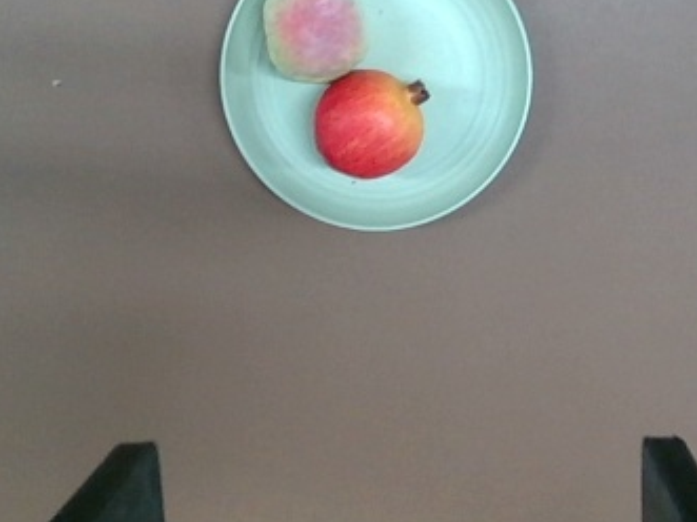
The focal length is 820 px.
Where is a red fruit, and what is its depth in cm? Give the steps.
Location: (369, 118)
Endpoints: (361, 177), (377, 69)
Size in the image = sqrt((377 - 361)^2 + (177 - 69)^2) = 109 px
Physical size: about 7.8 cm
Depth = focal length * physical size / size in the image = 820 * 7.8 / 109 = 58.7 cm
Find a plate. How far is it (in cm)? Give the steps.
Location: (443, 19)
Endpoints: (222, 75), (531, 75)
Size in the image = 531 - 222 = 309 px
Physical size: about 23.0 cm
Depth = focal length * physical size / size in the image = 820 * 23.0 / 309 = 61.0 cm
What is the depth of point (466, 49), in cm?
62.3
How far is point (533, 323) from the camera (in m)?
0.670
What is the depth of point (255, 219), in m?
0.636
